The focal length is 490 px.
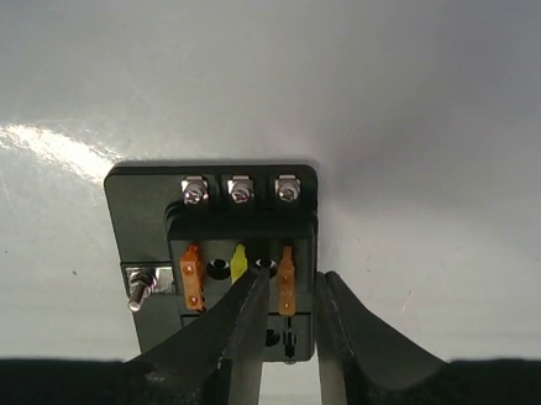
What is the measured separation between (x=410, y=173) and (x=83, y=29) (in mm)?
110

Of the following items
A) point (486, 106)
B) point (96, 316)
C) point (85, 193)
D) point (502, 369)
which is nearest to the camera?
point (502, 369)

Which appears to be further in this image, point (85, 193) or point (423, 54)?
point (85, 193)

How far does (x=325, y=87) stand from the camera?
15.0 centimetres

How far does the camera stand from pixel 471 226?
0.17 m

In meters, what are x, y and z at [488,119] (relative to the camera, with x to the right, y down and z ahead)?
(0.070, -0.027, 0.152)

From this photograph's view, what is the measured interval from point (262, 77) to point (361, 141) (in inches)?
1.48

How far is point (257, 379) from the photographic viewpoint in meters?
0.12

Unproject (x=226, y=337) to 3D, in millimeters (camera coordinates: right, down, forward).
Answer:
(-8, 25, 89)

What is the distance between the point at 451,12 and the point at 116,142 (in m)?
0.11

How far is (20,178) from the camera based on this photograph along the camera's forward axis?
0.17 meters

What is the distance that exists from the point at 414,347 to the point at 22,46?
0.14 meters

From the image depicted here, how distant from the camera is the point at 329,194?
0.17 metres

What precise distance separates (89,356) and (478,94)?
0.18 m

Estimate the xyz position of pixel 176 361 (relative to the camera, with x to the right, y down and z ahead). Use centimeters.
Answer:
(-1.5, 2.5, 7.7)

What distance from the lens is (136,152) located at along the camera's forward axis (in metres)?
0.16

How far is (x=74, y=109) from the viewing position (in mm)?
157

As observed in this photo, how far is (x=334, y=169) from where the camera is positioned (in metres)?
0.16

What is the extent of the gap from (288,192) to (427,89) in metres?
0.05

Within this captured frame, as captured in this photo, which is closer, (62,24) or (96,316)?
(62,24)

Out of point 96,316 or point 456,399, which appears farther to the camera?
point 96,316

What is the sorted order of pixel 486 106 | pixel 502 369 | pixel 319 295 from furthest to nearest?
pixel 486 106, pixel 319 295, pixel 502 369

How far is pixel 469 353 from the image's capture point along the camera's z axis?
0.657ft
